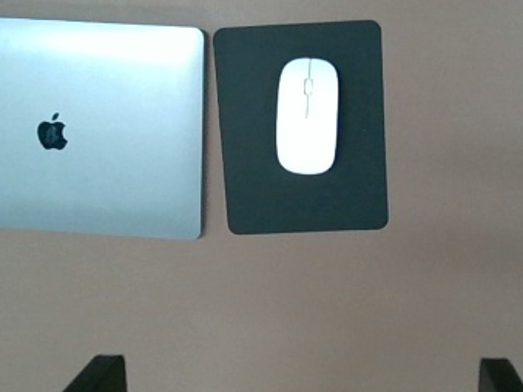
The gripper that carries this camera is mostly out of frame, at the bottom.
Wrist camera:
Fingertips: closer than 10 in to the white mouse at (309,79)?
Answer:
no
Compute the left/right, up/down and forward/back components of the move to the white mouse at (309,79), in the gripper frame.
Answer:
left: 0.8 in; up: 4.1 in; forward: 16.4 in
